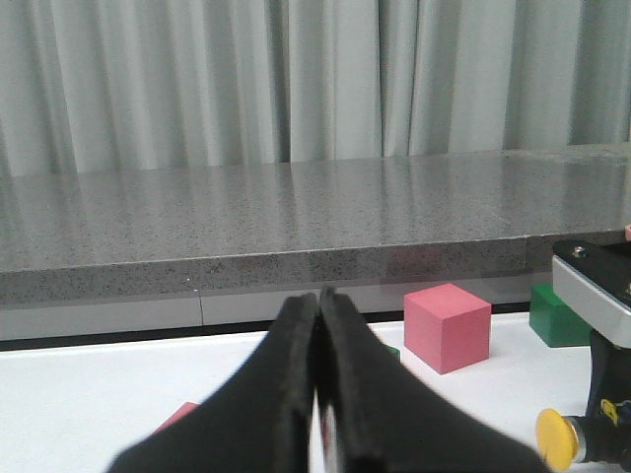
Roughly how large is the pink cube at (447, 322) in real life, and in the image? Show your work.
Actual size ≈ 9.2 cm
Endpoints: (447, 284), (447, 371)
Size in pixels = 371 − 284 = 87 px
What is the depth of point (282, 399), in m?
0.072
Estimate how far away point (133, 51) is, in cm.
106.2
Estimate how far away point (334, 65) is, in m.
1.104
